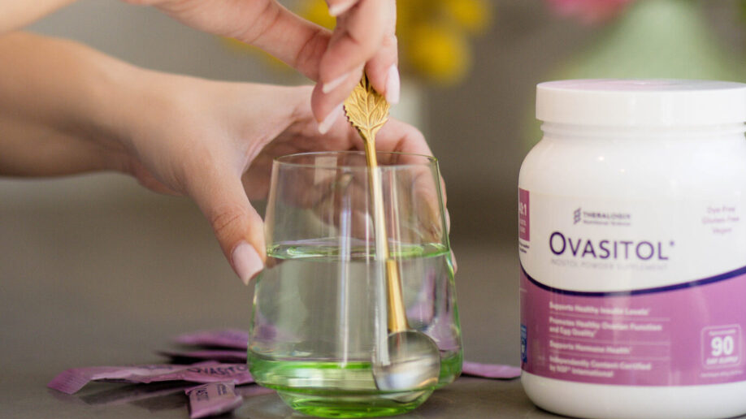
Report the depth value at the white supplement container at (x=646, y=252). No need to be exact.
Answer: The white supplement container at (x=646, y=252) sits 67 centimetres from the camera.
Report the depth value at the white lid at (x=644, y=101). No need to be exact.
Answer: The white lid at (x=644, y=101) sits 68 centimetres from the camera.
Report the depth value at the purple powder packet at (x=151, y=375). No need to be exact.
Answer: The purple powder packet at (x=151, y=375) sits 78 centimetres from the camera.
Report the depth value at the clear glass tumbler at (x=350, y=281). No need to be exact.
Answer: The clear glass tumbler at (x=350, y=281) sits 69 centimetres from the camera.
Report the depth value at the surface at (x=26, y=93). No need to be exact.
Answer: The surface at (x=26, y=93) sits 96 centimetres from the camera.
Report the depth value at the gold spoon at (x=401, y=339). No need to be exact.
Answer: The gold spoon at (x=401, y=339) sits 69 centimetres from the camera.
